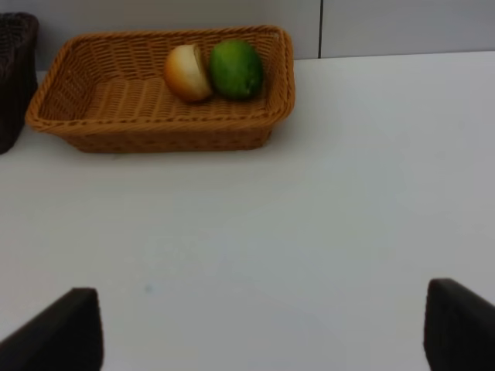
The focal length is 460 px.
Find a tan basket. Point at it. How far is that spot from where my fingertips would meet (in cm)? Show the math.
Where the fingertips would meet: pixel (264, 307), depth ≈ 12.0 cm
Tan basket: pixel (101, 124), depth ≈ 46.5 cm
Ahead = object depth - fingertip depth = 46.5 - 12.0 = 34.5 cm
Right of the fingertips ≈ -14.8 cm
Down from the fingertips ≈ -9.5 cm
Straight-line distance = √(ahead² + right² + down²) = √(34.5² + (-14.8)² + (-9.5)²) = 38.7 cm
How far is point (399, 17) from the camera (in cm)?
58.4
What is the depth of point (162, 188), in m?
0.48
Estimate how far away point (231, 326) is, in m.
0.37
